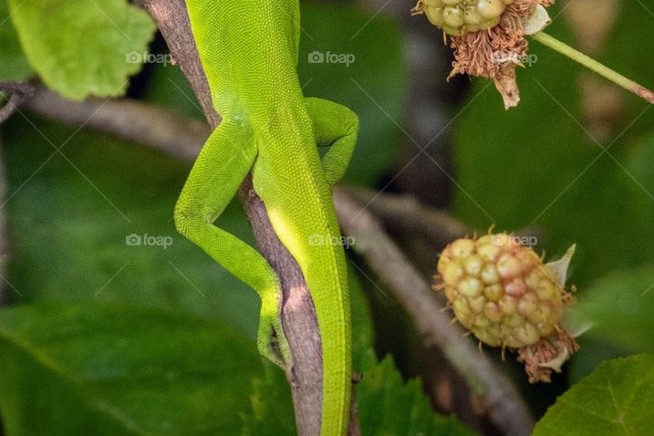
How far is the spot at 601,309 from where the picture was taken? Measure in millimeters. 151mm
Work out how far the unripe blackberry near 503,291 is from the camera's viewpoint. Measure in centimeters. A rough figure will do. 17cm
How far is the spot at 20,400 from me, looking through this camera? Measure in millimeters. 199mm
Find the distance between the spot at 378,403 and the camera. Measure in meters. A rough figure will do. 0.18m
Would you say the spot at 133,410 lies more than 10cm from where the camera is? yes
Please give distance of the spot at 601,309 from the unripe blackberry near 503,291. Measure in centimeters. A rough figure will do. 2cm
